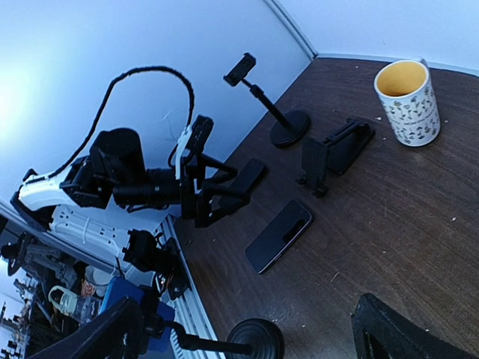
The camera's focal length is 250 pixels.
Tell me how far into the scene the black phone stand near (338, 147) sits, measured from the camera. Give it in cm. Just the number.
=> 47.1
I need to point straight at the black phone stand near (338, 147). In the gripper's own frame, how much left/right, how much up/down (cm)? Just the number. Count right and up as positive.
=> (18.4, -4.8)
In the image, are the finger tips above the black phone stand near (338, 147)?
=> no
